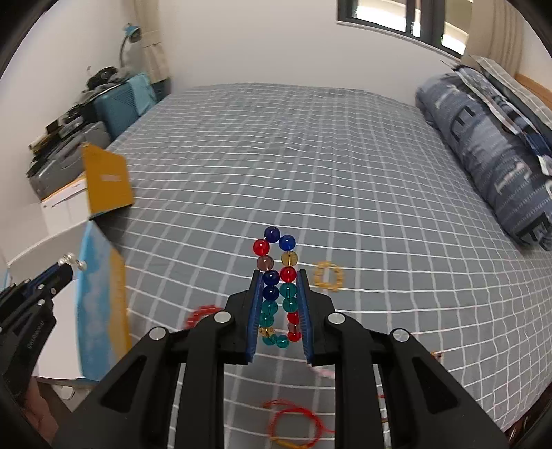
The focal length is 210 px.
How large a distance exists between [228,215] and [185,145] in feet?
1.309

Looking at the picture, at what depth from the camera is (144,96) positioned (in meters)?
0.825

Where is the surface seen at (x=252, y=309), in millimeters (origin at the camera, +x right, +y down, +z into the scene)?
(-12, 34, 81)

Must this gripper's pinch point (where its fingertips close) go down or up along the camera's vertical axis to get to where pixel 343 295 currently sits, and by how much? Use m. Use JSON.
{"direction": "down", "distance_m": 0.064}

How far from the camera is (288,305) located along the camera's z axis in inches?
4.33

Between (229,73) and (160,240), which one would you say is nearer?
(160,240)

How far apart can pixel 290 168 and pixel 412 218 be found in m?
0.314

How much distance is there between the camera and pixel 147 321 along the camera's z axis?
0.251 m

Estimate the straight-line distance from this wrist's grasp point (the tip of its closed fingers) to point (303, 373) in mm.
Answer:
174

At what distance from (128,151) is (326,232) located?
780 millimetres

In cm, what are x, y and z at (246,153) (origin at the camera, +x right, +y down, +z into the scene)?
(-10.2, -20.6, 57.1)

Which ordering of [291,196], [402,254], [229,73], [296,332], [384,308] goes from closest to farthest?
[296,332] < [384,308] < [402,254] < [291,196] < [229,73]

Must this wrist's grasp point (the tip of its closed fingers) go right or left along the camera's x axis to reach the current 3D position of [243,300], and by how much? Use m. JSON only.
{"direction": "left", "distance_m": 0.018}

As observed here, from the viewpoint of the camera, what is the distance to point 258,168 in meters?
0.517

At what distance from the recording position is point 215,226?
1.254 feet

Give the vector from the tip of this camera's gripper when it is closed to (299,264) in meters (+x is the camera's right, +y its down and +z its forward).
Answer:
(0.025, 0.024, 0.198)

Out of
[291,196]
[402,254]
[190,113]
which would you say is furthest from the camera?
[190,113]

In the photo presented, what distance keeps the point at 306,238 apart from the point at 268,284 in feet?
0.839

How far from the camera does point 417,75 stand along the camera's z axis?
2.327 feet

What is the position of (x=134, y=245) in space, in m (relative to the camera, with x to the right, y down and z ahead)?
(-0.289, 0.038, 0.339)

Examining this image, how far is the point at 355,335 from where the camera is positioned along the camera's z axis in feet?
0.209

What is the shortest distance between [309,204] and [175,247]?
0.889 ft

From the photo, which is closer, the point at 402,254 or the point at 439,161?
the point at 402,254

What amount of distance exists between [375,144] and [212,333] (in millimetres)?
729

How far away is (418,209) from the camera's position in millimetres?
423

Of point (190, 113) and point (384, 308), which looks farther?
point (190, 113)

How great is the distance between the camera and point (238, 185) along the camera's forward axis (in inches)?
18.37
